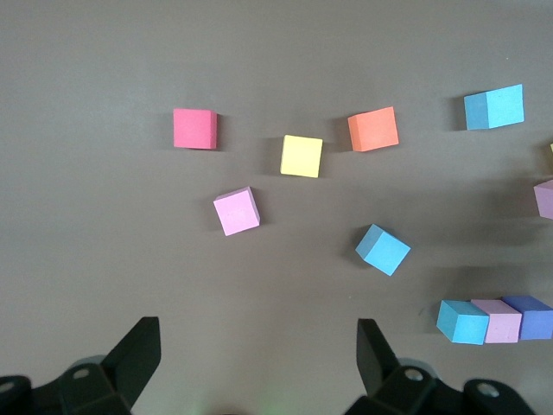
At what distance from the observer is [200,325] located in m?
0.66

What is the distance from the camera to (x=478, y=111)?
565mm

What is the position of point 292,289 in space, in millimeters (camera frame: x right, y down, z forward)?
(26, 152, 653)

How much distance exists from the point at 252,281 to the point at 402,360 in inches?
14.06

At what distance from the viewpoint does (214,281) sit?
643mm

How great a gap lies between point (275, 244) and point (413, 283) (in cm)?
28.6

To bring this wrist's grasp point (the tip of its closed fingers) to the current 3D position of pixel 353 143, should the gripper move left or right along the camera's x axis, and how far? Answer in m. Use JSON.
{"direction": "right", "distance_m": 0.141}

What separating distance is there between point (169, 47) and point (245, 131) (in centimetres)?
18.8

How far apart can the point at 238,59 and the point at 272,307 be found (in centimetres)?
46.0

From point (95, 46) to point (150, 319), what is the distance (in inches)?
22.42

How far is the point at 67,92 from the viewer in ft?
1.86

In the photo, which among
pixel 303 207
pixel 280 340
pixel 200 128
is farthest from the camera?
pixel 280 340

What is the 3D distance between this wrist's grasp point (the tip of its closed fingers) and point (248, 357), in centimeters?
56.7

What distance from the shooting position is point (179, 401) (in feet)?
2.27

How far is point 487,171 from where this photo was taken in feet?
2.05

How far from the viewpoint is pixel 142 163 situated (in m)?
0.59

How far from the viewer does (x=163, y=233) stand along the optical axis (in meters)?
0.62

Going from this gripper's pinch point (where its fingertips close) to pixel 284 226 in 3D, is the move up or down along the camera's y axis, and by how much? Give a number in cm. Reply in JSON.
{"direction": "up", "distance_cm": 3.4}

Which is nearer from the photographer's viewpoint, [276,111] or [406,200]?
[276,111]

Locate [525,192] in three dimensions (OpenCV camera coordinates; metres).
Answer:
(0.471, -0.036, 0.634)

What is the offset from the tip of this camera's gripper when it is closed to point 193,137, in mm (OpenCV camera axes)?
(-127, -179, 368)

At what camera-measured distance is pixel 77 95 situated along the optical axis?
22.38 inches

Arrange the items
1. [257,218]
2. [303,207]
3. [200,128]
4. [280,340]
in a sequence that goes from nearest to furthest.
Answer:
[200,128]
[257,218]
[303,207]
[280,340]

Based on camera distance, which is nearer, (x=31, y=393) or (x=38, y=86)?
(x=31, y=393)

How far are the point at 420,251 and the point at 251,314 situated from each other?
13.83 inches

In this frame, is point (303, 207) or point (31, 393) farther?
point (303, 207)

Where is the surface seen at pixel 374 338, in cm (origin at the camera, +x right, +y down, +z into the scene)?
(3.7, 5.0, 13.0)
